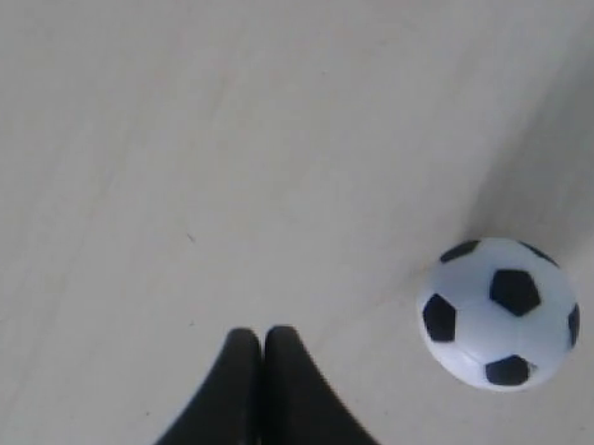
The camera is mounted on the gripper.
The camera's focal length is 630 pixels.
How big is the sideways gap from the hand to the ball, and which way? (Unit: mm) 50mm right
How far should the end effector advance along its axis to be level with the ball? (Unit: mm) 15mm
